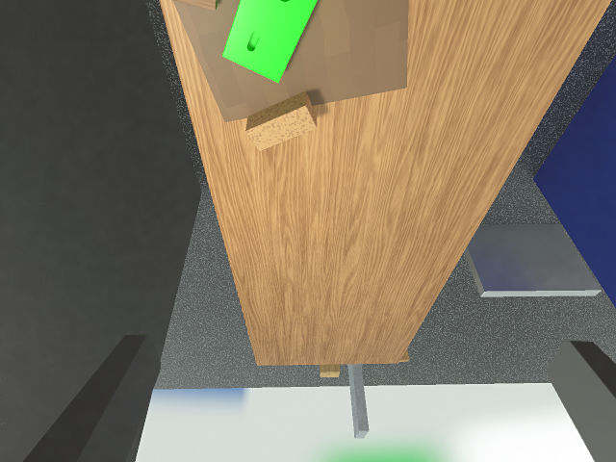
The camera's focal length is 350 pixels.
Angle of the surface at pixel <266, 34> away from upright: 90 degrees
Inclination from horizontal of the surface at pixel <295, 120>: 0 degrees
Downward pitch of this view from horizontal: 40 degrees
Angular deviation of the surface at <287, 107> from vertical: 1 degree
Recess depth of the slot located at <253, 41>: 10 millimeters
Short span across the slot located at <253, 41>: 9 millimeters
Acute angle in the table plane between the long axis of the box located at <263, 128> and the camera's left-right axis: 25 degrees
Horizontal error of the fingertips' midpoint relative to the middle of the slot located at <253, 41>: 97 millimeters
